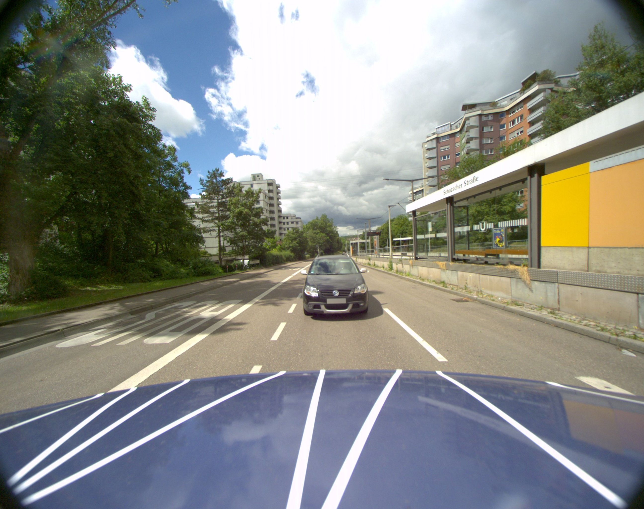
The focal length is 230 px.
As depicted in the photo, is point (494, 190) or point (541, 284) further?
point (494, 190)

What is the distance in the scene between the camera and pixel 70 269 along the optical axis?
12.9 m

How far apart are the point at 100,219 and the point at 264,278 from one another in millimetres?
9159

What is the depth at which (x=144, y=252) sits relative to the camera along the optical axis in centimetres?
1612

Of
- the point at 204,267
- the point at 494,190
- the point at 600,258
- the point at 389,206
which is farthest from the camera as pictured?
the point at 204,267

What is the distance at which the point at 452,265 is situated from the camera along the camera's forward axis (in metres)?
8.69

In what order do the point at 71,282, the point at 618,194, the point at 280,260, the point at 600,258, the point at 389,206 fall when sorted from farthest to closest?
the point at 280,260 > the point at 389,206 > the point at 71,282 > the point at 600,258 > the point at 618,194

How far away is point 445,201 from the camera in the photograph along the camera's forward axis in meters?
8.88

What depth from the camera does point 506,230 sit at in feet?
20.2

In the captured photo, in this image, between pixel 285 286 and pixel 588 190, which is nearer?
pixel 588 190

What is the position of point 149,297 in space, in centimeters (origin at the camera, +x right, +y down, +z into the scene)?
(-706, 166, 920)

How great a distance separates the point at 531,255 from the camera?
17.5ft

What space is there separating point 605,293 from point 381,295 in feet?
18.2

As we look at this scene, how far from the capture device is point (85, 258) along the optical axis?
15.6 metres

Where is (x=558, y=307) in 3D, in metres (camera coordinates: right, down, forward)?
(4.91, 1.05, 4.72)

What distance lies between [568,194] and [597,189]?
46cm

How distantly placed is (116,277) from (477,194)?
62.2 feet

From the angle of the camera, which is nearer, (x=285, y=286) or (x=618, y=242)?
(x=618, y=242)

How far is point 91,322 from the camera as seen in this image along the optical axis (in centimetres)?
588

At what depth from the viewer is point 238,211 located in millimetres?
23059

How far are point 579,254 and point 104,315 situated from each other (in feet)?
38.5

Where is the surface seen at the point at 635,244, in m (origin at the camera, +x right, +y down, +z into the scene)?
(4.88, -0.20, 3.54)

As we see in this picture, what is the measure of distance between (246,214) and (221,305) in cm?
1690
